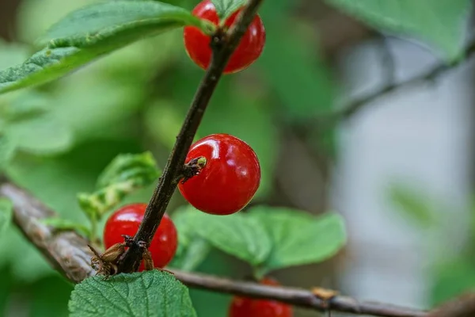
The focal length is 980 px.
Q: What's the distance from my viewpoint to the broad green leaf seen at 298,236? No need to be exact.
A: Roughly 183 millimetres.
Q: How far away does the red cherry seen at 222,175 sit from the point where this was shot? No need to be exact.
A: Roughly 129 millimetres.
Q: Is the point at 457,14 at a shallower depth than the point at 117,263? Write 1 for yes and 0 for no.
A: 0
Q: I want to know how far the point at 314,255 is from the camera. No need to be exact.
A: Roughly 175 millimetres.
